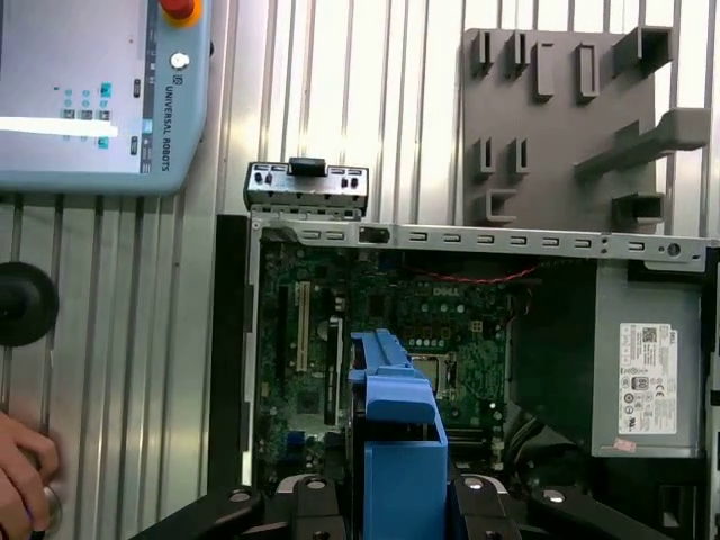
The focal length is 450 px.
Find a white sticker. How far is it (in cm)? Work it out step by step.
Position in the image: (648, 345)
Edges: (648, 324), (648, 433)
Size in pixels = 433 - 324 = 109 px
Actual size ≈ 7.6 cm
Distance from the camera = focal length × actual size / size in pixels = 450 × 7.6 / 109 = 31.4 cm
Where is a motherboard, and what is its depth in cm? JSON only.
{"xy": [321, 293], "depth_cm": 43.5}
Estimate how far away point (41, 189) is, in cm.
41.9
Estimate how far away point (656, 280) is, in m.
0.306
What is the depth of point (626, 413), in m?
0.307
